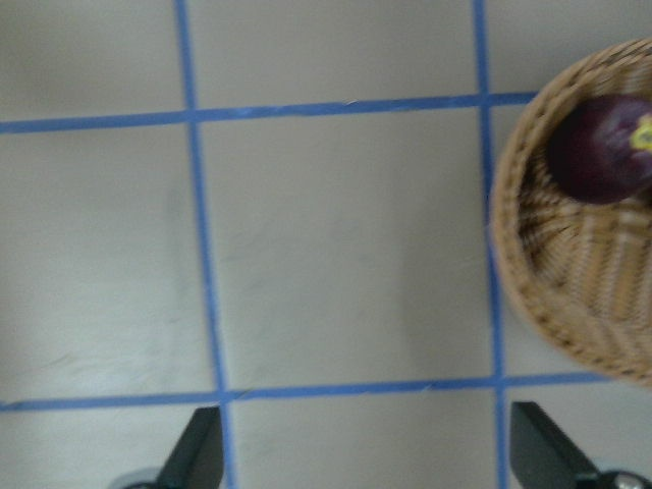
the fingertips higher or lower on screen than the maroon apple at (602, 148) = lower
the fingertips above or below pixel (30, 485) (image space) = above
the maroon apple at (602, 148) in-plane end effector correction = right by 0.178 m and up by 0.108 m
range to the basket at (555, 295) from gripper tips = 0.276 m
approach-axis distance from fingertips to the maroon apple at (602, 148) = 0.183 m
